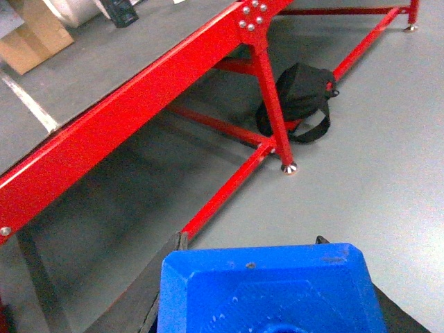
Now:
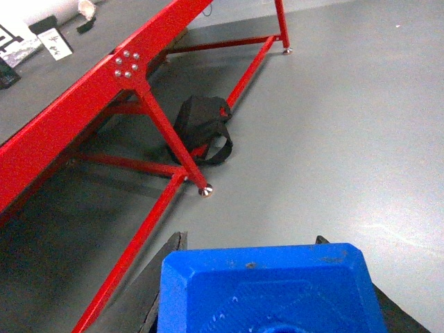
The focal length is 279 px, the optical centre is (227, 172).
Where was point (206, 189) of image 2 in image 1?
[290, 167]
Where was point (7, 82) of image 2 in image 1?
[127, 20]
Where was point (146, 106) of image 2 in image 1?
[257, 66]
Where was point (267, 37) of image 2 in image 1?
[391, 8]
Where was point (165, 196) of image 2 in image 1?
[249, 165]
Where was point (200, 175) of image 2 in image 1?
[289, 150]
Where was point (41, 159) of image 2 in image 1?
[156, 104]
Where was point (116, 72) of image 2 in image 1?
[241, 22]
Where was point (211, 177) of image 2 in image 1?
[297, 156]
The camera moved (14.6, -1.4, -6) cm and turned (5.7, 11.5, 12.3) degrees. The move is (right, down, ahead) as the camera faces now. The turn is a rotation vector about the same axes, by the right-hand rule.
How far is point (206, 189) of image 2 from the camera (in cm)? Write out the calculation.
Same point in image 1: (290, 167)
Lens distortion: small
Without the rotation = (290, 167) rotated by (-5.7, -11.5, -12.3) degrees = (234, 187)
Parallax in x = 234 - 206 = 28 px
Pixels from centre = 234 - 227 = 7 px
Depth = (focal length * move right - pixels from centre * move ahead) / parallax = (279 * 14.6 - 7 * (-6)) / 28 = (4073.4 - (-42)) / 28 = 4115.4 / 28 = 147.0 cm
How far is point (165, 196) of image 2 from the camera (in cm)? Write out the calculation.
Same point in image 1: (249, 165)
Lens distortion: small
Without the rotation = (249, 165) rotated by (-5.7, -11.5, -12.3) degrees = (194, 194)
Parallax in x = 194 - 165 = 29 px
Pixels from centre = 194 - 227 = -33 px
Depth = (focal length * move right - pixels from centre * move ahead) / parallax = (279 * 14.6 - (-33) * (-6)) / 29 = (4073.4 - 198) / 29 = 3875.4 / 29 = 133.6 cm
